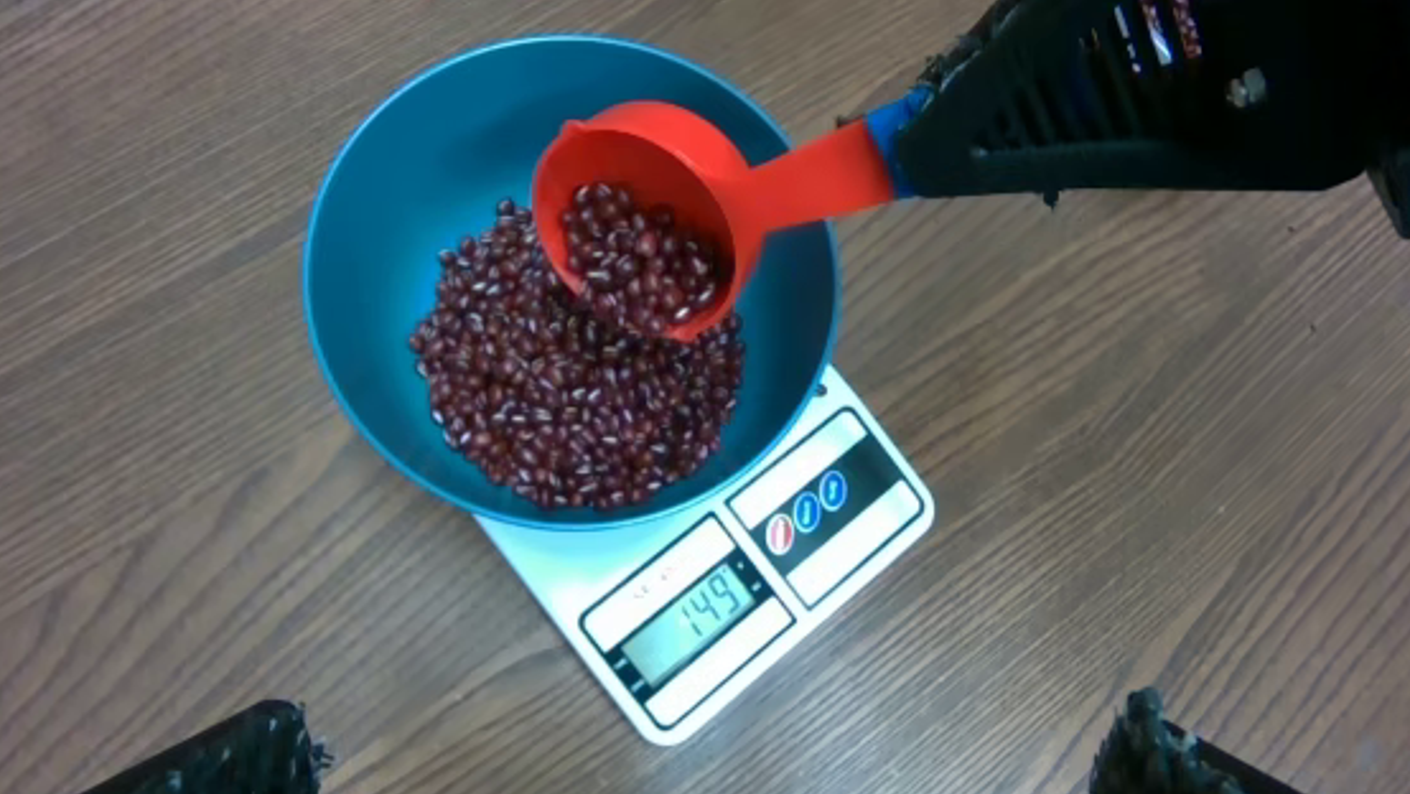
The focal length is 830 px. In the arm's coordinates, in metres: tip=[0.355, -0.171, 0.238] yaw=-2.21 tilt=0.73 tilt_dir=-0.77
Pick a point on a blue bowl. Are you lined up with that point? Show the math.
Blue bowl: pixel (441, 153)
Going straight down, the gripper lands at: (646, 702)
Error right in the picture ≈ -0.080 m
Error up in the picture ≈ 0.187 m
Picture right, in the arm's axes = (cos(yaw), sin(yaw)) = (cos(-2.21), sin(-2.21)) = (-0.597, -0.803)
Picture up, in the arm's axes = (-sin(yaw), cos(yaw)) = (0.803, -0.597)
Move = error right × picture right + error up × picture up = -0.080 × (-0.597, -0.803) + 0.187 × (0.803, -0.597) = (0.198, -0.047) m
Goal = tip + move = (0.355, -0.171) + (0.198, -0.047) = (0.553, -0.218) m
Distance to move = √(0.198² + (-0.047)²) = 0.204 m
Lined up (within 0.02 m)? 0.204 ≥ 0.02, so no
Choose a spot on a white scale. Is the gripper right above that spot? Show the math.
White scale: pixel (691, 594)
Going straight down, the gripper lands at: (646, 702)
Error right in the picture ≈ 0.016 m
Error up in the picture ≈ 0.041 m
Picture right, in the arm's axes = (cos(yaw), sin(yaw)) = (cos(-2.21), sin(-2.21)) = (-0.597, -0.803)
Picture up, in the arm's axes = (-sin(yaw), cos(yaw)) = (0.803, -0.597)
Move = error right × picture right + error up × picture up = 0.016 × (-0.597, -0.803) + 0.041 × (0.803, -0.597) = (0.023, -0.037) m
Goal = tip + move = (0.355, -0.171) + (0.023, -0.037) = (0.378, -0.208) m
Distance to move = √(0.023² + (-0.037)²) = 0.044 m
Lined up (within 0.02 m)? 0.044 ≥ 0.02, so no
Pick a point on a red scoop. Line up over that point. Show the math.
Red scoop: pixel (650, 148)
Going straight down, the gripper lands at: (646, 702)
Error right in the picture ≈ -0.008 m
Error up in the picture ≈ 0.136 m
Picture right, in the arm's axes = (cos(yaw), sin(yaw)) = (cos(-2.21), sin(-2.21)) = (-0.597, -0.803)
Picture up, in the arm's axes = (-sin(yaw), cos(yaw)) = (0.803, -0.597)
Move = error right × picture right + error up × picture up = -0.008 × (-0.597, -0.803) + 0.136 × (0.803, -0.597) = (0.114, -0.075) m
Goal = tip + move = (0.355, -0.171) + (0.114, -0.075) = (0.469, -0.246) m
Distance to move = √(0.114² + (-0.075)²) = 0.136 m
Lined up before the move (within 0.02 m)? 0.136 ≥ 0.02, so no
